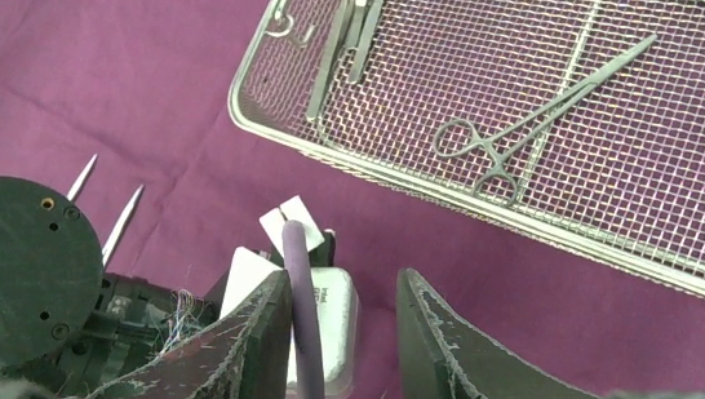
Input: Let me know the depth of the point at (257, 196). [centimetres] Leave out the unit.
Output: 40.7
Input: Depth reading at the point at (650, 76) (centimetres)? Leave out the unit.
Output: 31.7
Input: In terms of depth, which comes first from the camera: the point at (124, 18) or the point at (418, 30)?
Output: point at (418, 30)
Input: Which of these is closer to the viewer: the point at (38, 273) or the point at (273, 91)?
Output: point at (38, 273)
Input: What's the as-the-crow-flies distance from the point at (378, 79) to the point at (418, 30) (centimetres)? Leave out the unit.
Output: 4.4
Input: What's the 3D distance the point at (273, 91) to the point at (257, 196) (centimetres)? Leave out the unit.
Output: 7.9
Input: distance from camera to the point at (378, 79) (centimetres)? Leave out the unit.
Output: 38.9
